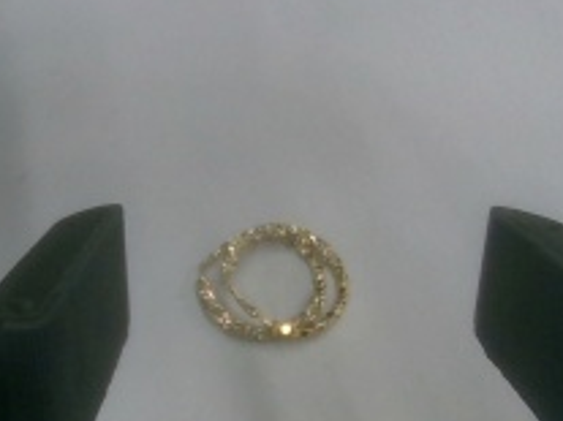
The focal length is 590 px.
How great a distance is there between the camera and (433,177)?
0.241m

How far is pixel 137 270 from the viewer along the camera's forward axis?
0.669 feet

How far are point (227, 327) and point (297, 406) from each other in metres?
0.033

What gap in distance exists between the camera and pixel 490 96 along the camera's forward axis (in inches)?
10.84

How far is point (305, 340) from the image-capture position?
193 mm

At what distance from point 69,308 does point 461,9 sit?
29.8 cm

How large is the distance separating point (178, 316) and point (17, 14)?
0.187 meters

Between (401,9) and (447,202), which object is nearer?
(447,202)

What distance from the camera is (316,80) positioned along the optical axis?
27.3 cm

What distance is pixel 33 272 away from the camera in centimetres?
7.6

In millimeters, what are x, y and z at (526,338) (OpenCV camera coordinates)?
(36, 19, 88)

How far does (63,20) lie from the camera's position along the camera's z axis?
284 millimetres

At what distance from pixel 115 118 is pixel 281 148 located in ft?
0.234

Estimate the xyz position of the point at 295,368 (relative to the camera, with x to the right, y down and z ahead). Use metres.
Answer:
(0.004, 0.050, 0.187)

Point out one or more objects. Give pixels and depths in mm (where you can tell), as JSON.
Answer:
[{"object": "bracelet", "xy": [273, 283]}, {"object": "smooth matt white tabletop", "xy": [433, 55], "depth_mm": 291}]

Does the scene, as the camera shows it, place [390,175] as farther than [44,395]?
Yes

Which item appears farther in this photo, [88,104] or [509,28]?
[509,28]

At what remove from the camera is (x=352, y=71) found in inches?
10.97
